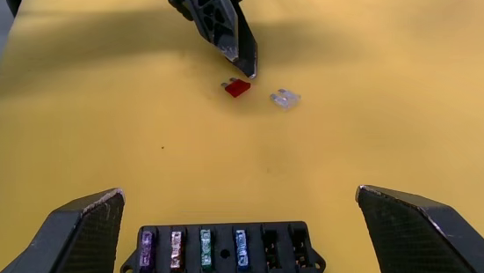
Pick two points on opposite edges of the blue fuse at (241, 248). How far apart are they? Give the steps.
Real size ~ 2.3 cm
Edges: (240, 229), (243, 271)
Size in the image = sqrt((243 - 240)**2 + (271 - 229)**2) = 42 px
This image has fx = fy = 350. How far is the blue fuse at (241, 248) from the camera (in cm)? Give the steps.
Distance from the camera = focal length * real size / size in the image = 350 * 2.3 / 42 = 19.2 cm
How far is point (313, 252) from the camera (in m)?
0.181
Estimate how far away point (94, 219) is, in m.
0.080
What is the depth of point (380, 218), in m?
0.092
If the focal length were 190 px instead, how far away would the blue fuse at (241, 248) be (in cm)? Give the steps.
Distance from the camera = focal length * real size / size in the image = 190 * 2.3 / 42 = 10.4 cm
